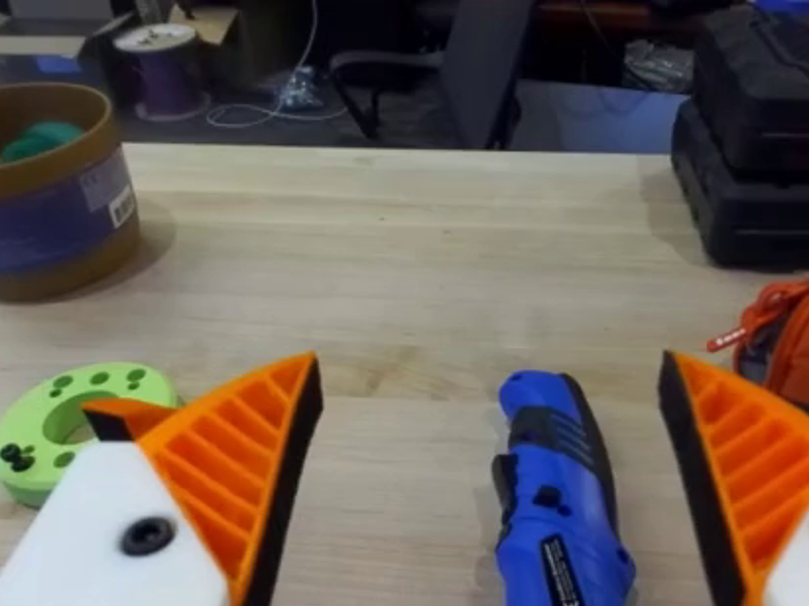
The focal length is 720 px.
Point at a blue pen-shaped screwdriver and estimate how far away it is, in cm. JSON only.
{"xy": [552, 520], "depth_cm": 29.3}
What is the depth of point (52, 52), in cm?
272.1
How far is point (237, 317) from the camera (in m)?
0.460
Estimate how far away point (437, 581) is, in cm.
31.7
